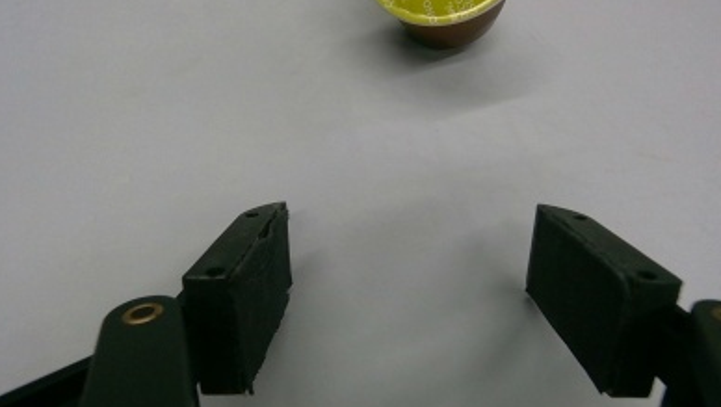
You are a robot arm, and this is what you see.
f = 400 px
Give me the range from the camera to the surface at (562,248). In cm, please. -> 9.6
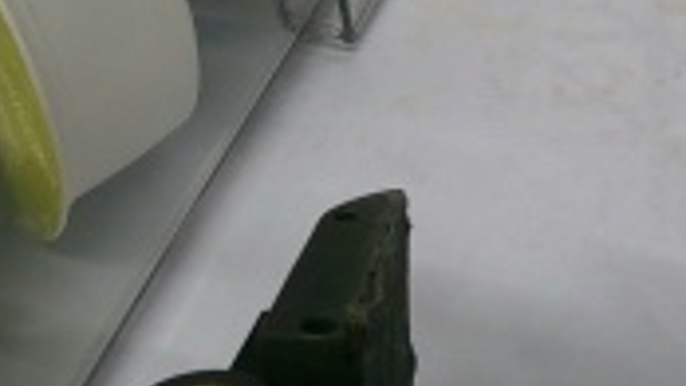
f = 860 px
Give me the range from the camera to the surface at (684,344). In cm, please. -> 12.0
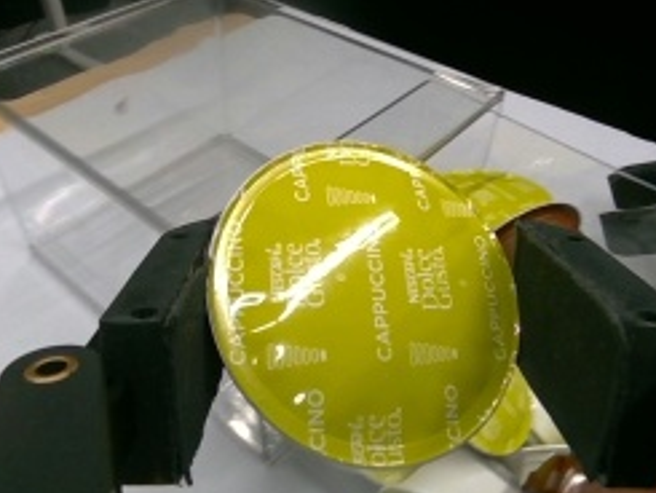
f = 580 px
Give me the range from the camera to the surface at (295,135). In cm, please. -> 46.4
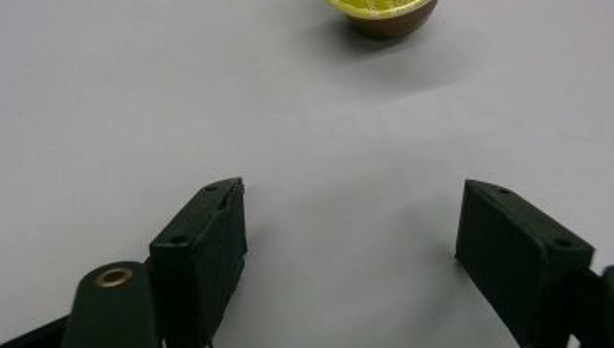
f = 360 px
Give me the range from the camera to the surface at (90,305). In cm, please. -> 6.4
